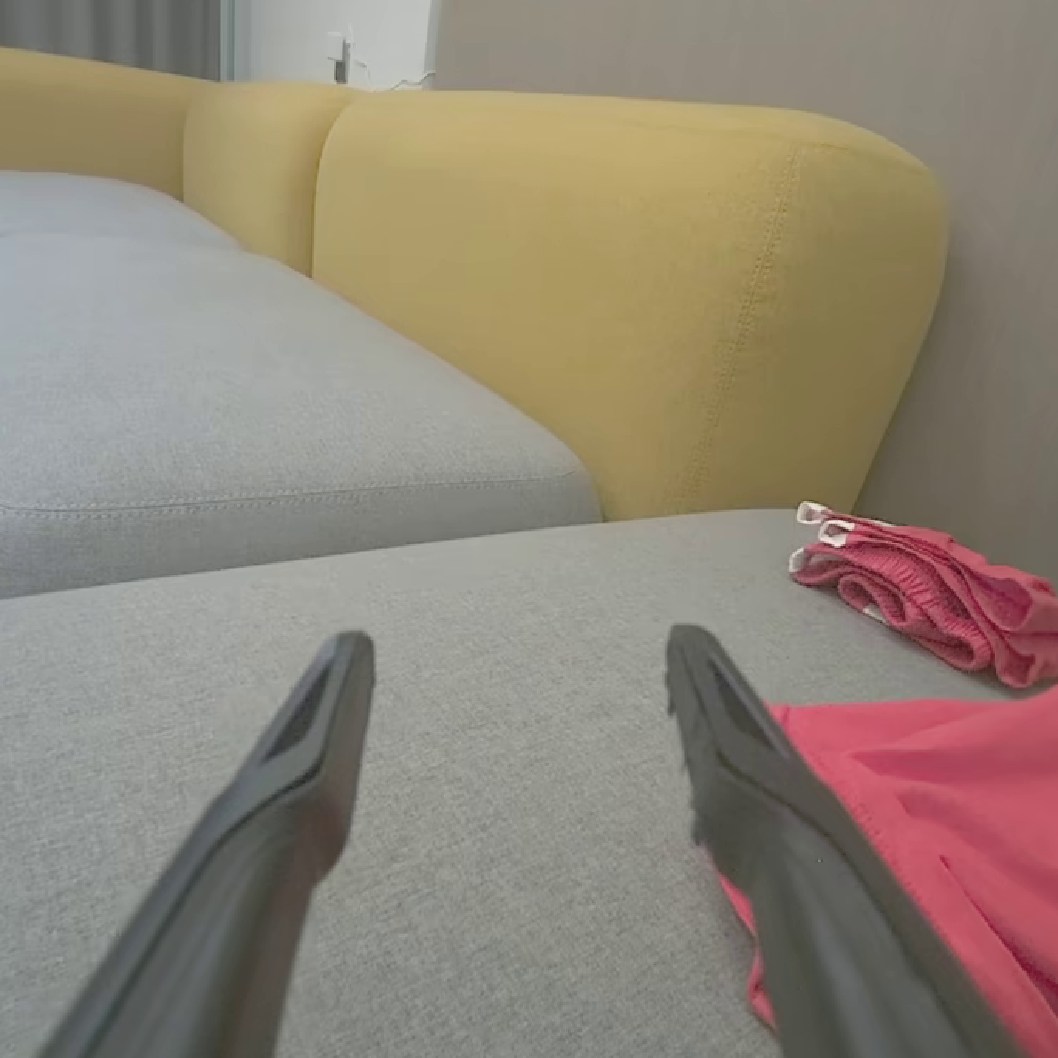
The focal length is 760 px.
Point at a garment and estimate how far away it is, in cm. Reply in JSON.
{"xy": [986, 613], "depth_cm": 40.2}
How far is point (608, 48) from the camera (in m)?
1.20
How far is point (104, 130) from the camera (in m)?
2.27
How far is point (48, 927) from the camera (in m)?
0.20
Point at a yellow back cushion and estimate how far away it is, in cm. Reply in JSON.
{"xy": [656, 262], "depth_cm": 73.0}
